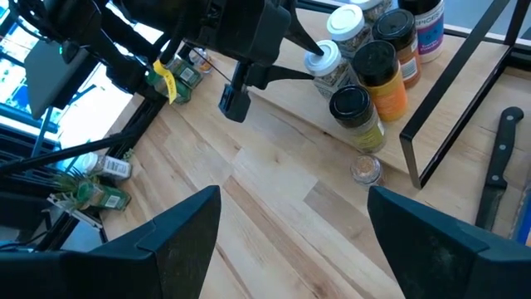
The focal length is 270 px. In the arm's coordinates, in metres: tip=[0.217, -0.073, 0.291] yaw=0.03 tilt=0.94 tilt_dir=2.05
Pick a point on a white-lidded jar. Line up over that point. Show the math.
White-lidded jar: at (347, 27)
Spot straight below the gripper: (398, 253)
Gap right in the picture ≈ 0.009 m, after correcting for the viewing angle (in raw pixels, the point is left of the landing spot)
Gap up in the picture ≈ 0.243 m
Picture right, in the arm's axes = (cos(yaw), sin(yaw)) = (cos(0.03), sin(0.03)) = (1.000, 0.030)
Picture up, in the arm's axes = (-sin(yaw), cos(yaw)) = (-0.030, 1.000)
Move = gap right · picture right + gap up · picture up = 0.009 · (1.000, 0.030) + 0.243 · (-0.030, 1.000) = (0.002, 0.243) m
Goal = tip + move = (0.217, -0.073) + (0.002, 0.243) = (0.219, 0.170) m
Length of the move = √(0.002² + 0.243²) = 0.243 m
Lined up before the move (within 0.02 m)? 0.243 ≥ 0.02, so no
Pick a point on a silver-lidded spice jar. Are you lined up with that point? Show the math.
Silver-lidded spice jar: at (373, 12)
Spot straight below the gripper: (398, 253)
Gap right in the picture ≈ 0.041 m, after correcting for the viewing angle (in raw pixels, the point is left of the landing spot)
Gap up in the picture ≈ 0.269 m
Picture right, in the arm's axes = (cos(yaw), sin(yaw)) = (cos(0.03), sin(0.03)) = (1.000, 0.030)
Picture up, in the arm's axes = (-sin(yaw), cos(yaw)) = (-0.030, 1.000)
Move = gap right · picture right + gap up · picture up = 0.041 · (1.000, 0.030) + 0.269 · (-0.030, 1.000) = (0.033, 0.270) m
Goal = tip + move = (0.217, -0.073) + (0.033, 0.270) = (0.250, 0.197) m
Length of the move = √(0.033² + 0.270²) = 0.272 m
Lined up (within 0.02 m)? 0.272 ≥ 0.02, so no
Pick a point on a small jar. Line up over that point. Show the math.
Small jar: at (353, 110)
Spot straight below the gripper: (398, 253)
Gap right in the picture ≈ -0.001 m
Gap up in the picture ≈ 0.129 m
Picture right, in the arm's axes = (cos(yaw), sin(yaw)) = (cos(0.03), sin(0.03)) = (1.000, 0.030)
Picture up, in the arm's axes = (-sin(yaw), cos(yaw)) = (-0.030, 1.000)
Move = gap right · picture right + gap up · picture up = -0.001 · (1.000, 0.030) + 0.129 · (-0.030, 1.000) = (-0.005, 0.129) m
Goal = tip + move = (0.217, -0.073) + (-0.005, 0.129) = (0.212, 0.056) m
Length of the move = √((-0.005)² + 0.129²) = 0.129 m
Lined up before the move (within 0.02 m)? 0.129 ≥ 0.02, so no
